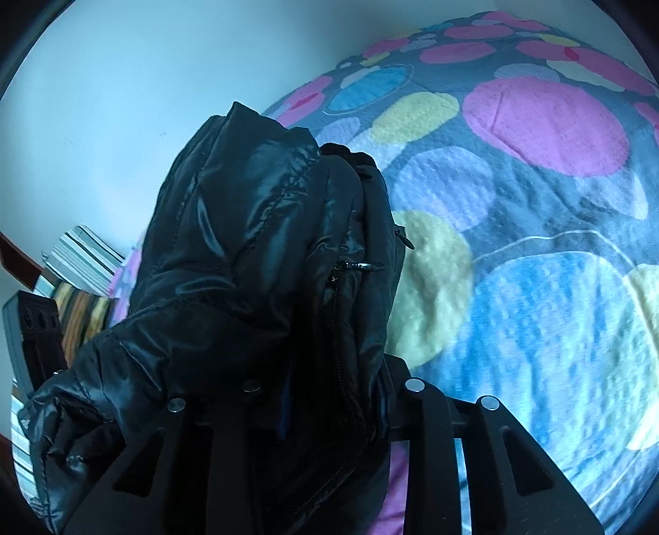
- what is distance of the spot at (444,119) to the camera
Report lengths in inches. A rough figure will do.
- roughly 7in
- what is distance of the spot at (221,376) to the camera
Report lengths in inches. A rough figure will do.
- roughly 3in
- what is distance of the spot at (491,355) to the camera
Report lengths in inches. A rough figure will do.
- roughly 3in
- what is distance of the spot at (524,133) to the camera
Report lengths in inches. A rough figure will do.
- roughly 5in
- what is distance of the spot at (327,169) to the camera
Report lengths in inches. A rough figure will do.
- roughly 5in
